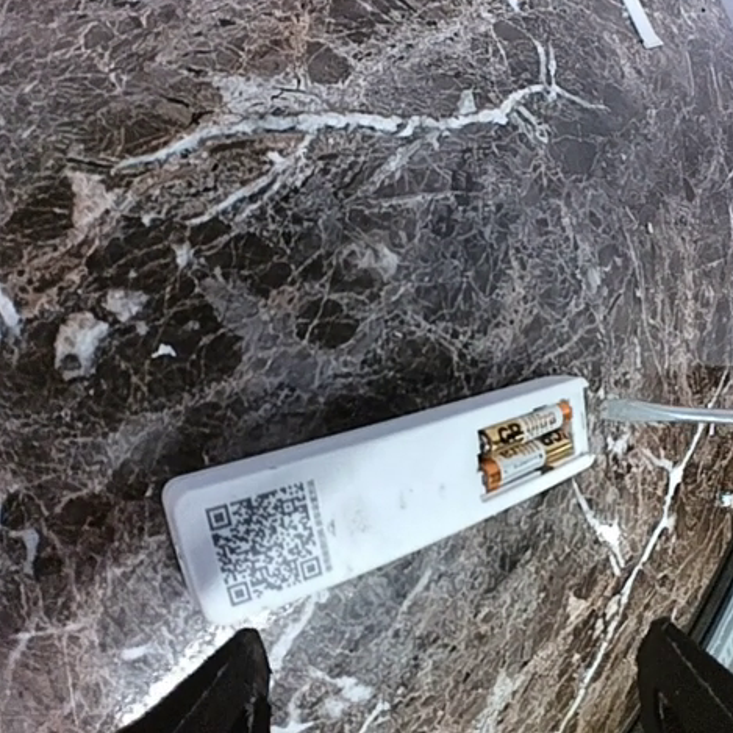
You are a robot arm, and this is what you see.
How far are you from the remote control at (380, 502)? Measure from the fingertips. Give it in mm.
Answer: About 54 millimeters.
